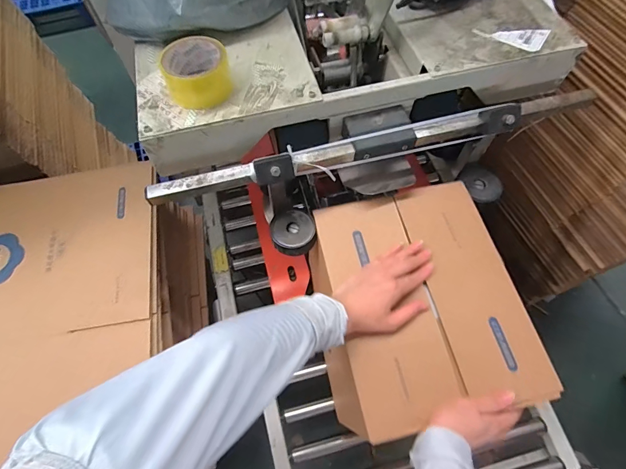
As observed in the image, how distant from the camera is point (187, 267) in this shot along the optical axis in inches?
33.88

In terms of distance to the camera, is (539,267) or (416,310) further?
(539,267)

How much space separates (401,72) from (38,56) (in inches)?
43.58

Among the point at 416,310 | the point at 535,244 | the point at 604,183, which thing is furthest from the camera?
the point at 535,244

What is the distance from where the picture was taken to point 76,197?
0.764 metres

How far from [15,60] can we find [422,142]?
1.054m

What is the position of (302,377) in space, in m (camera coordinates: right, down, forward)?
(-0.026, 0.316, 0.777)

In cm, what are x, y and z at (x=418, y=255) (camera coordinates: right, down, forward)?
(15.4, 3.2, 53.1)

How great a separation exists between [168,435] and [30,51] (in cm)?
123.8

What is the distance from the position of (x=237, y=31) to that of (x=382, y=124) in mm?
298

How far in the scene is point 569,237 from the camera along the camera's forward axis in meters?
0.908

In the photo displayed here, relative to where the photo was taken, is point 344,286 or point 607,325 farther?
point 607,325

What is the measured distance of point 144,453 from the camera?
21.3 cm

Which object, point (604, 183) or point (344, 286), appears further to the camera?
point (604, 183)

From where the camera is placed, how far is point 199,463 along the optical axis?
0.254 m

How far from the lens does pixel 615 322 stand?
1.336m

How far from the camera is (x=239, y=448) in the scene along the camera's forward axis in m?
1.165

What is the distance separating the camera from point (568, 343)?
4.604ft

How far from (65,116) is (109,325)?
830 millimetres

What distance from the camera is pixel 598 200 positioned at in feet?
2.642

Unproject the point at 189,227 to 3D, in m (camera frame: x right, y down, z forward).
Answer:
(-0.331, -0.017, 0.929)

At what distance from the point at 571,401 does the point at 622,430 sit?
0.158 metres

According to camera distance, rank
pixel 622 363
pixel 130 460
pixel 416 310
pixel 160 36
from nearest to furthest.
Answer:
1. pixel 130 460
2. pixel 416 310
3. pixel 160 36
4. pixel 622 363
